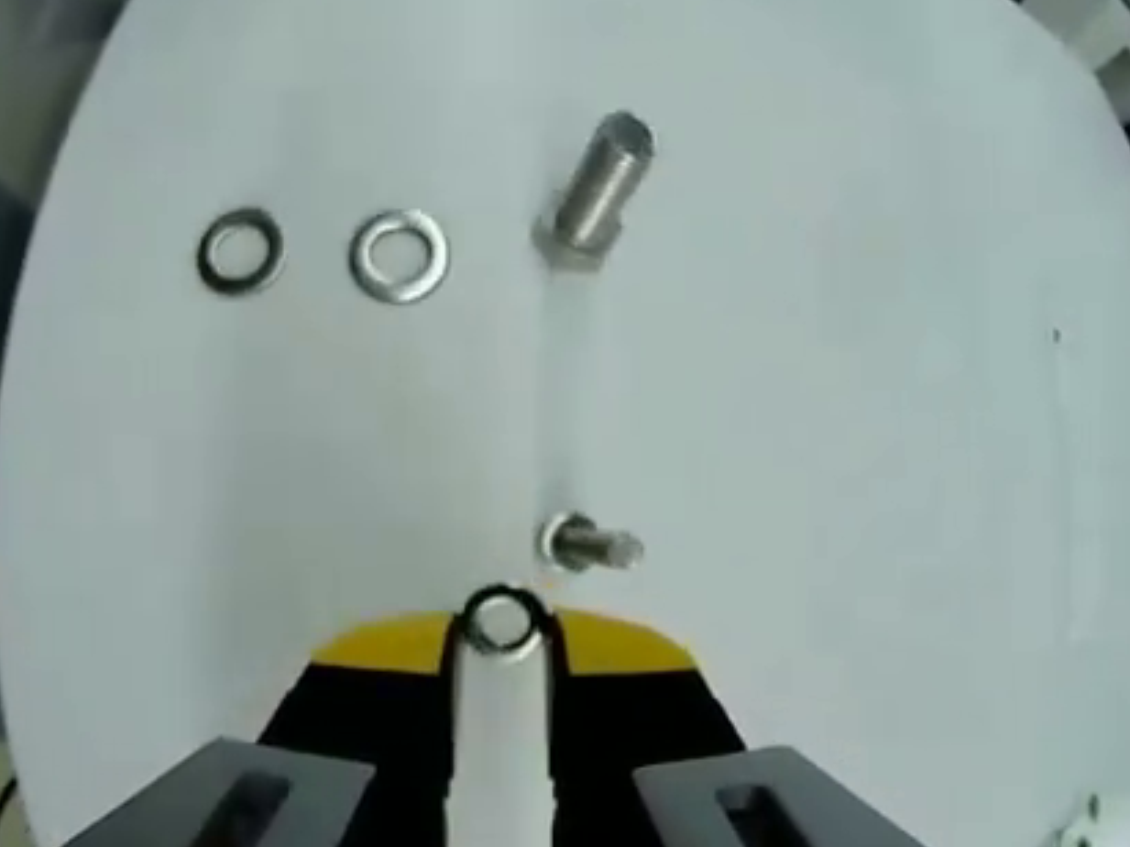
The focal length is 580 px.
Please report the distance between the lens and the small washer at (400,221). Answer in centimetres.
about 20.9 centimetres
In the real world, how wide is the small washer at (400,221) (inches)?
about 1.4 inches
